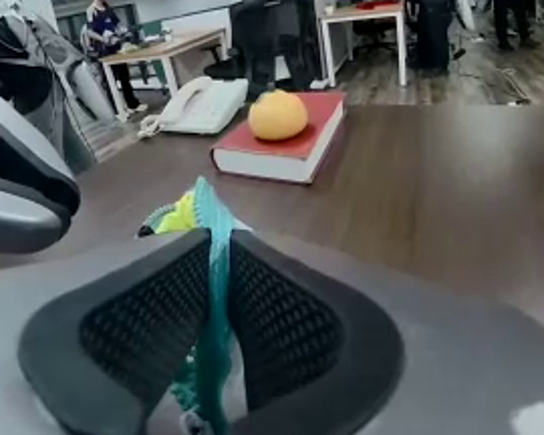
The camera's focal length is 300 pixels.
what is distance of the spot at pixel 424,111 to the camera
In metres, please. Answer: 0.592 metres
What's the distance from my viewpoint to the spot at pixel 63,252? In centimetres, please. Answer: 39.4 centimetres
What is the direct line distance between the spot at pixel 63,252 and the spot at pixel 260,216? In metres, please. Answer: 0.284 metres
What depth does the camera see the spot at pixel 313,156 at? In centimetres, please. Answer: 46.3 centimetres
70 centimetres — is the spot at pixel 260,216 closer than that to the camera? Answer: yep
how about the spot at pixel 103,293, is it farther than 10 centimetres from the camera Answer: nope
